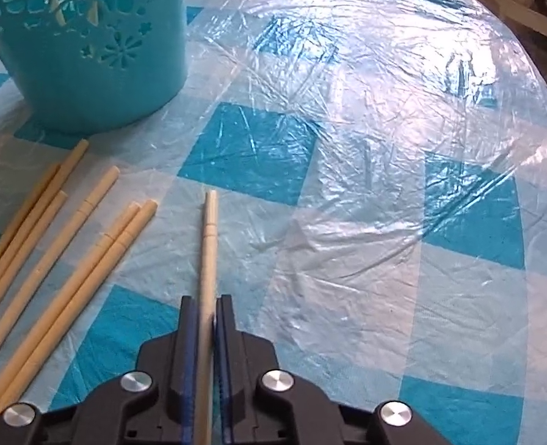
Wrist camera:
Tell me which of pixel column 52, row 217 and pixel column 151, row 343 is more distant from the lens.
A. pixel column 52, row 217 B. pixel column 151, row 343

A

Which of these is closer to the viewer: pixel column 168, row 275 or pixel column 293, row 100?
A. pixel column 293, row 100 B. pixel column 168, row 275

B

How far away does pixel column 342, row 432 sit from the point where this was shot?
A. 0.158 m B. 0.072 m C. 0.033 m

B

